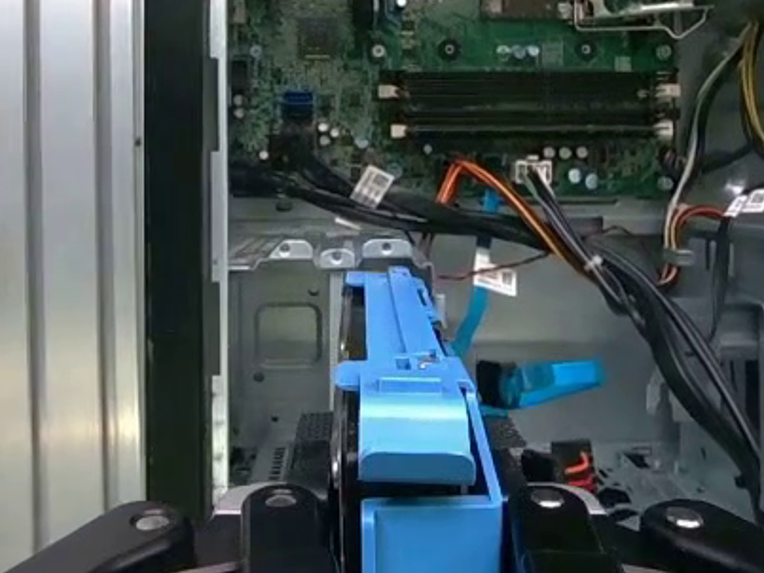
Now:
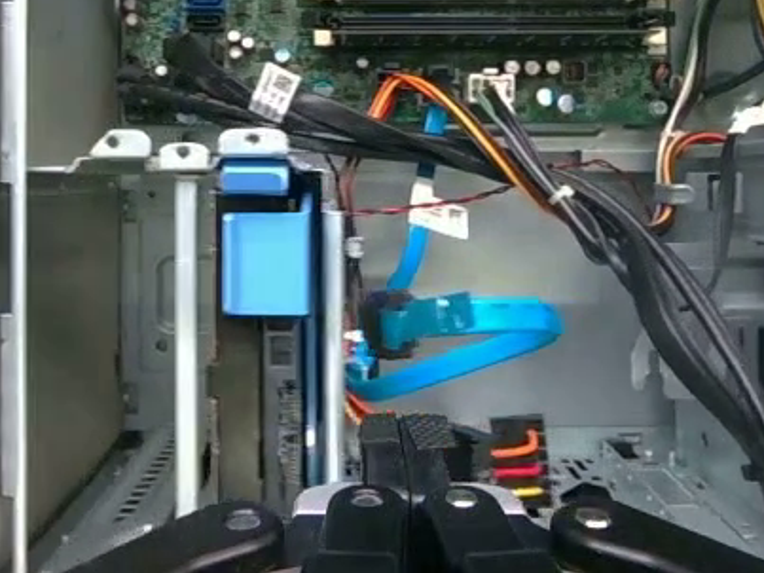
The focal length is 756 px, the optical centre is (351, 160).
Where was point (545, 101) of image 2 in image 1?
[574, 179]
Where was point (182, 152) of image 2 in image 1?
[336, 256]
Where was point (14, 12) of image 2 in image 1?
[219, 157]
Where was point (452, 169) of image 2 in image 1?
[504, 241]
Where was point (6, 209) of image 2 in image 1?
[216, 300]
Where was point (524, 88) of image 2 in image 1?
[558, 168]
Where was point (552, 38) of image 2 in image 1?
[581, 130]
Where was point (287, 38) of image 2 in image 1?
[364, 127]
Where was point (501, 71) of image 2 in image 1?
[541, 157]
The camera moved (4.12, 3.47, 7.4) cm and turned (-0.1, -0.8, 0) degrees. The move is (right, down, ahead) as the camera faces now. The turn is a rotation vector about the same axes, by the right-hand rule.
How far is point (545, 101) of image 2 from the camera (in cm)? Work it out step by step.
Match in image 1: (574, 179)
Lens distortion: small
With the camera's turn undone = (574, 179) rotated by (0.1, 0.8, 0) degrees = (586, 178)
Parallax in y = 178 - 101 = 77 px
Pixels from centre = 178 - 160 = 18 px
Depth = (focal length * move down - pixels from centre * move ahead) / parallax = (756 * 3.47 - 18 * 7.4) / 77 = (2623.32 - 133.2) / 77 = 2490.12 / 77 = 32.3 cm
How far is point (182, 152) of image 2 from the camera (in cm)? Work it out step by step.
Match in image 1: (336, 256)
Lens distortion: small
With the camera's turn undone = (336, 256) rotated by (0.1, 0.8, 0) degrees = (347, 255)
Parallax in x = 347 - 182 = 165 px
Pixels from centre = 347 - 351 = -4 px
Depth = (focal length * move right - pixels from centre * move ahead) / parallax = (756 * 4.12 - (-4) * 7.4) / 165 = (3114.72 - (-29.6)) / 165 = 3144.32 / 165 = 19.1 cm
